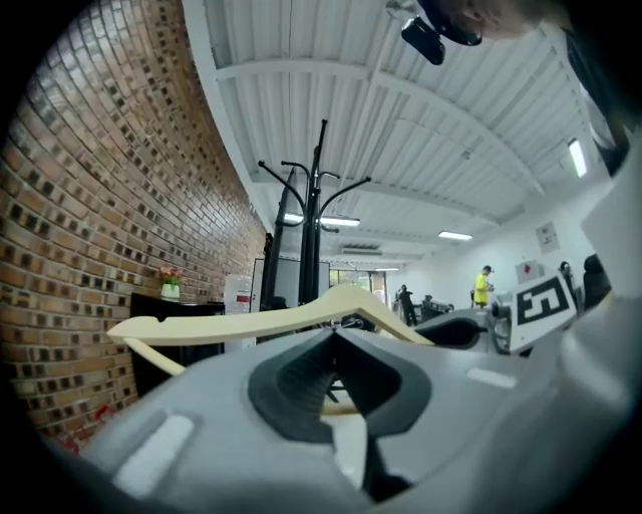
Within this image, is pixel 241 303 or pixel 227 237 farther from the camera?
pixel 227 237

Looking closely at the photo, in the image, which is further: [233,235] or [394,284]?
[394,284]

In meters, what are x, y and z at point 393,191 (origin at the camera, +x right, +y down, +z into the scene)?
(1.014, -0.972, 2.109)

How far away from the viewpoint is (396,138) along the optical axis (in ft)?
4.438

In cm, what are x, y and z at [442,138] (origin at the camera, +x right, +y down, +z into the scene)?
(132.3, -134.1, 120.4)

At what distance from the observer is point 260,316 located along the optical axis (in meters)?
0.122

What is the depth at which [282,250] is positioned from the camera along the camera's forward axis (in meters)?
0.497

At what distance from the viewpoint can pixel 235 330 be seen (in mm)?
102

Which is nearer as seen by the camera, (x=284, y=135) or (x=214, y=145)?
(x=214, y=145)

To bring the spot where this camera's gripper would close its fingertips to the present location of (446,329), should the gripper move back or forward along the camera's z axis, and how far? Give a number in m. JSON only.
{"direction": "forward", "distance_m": 0.051}

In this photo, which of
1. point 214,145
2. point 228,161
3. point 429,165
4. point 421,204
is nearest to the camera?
point 214,145

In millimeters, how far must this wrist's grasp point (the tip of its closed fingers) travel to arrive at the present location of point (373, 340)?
33

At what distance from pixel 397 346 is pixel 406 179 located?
8.155 ft

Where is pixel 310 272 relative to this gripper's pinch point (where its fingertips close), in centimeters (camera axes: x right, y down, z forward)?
(-5.5, -0.4, 28.0)

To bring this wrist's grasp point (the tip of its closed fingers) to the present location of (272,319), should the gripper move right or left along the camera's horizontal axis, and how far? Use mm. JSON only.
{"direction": "left", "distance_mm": 58}

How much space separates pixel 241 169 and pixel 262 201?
97.5cm

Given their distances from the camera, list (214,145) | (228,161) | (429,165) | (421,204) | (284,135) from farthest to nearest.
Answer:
(421,204), (429,165), (284,135), (228,161), (214,145)

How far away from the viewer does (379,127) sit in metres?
1.271

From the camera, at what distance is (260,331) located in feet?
0.363

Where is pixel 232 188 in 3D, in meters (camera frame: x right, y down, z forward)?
(-1.018, -0.699, 1.355)

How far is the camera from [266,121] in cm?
121.8

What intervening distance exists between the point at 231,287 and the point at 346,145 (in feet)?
6.371

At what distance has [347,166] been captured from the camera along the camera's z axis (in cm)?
170.3

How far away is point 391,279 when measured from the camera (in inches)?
178.49

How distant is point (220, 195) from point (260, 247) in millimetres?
1386

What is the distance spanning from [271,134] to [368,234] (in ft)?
9.350

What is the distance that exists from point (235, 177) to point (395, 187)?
222.0cm
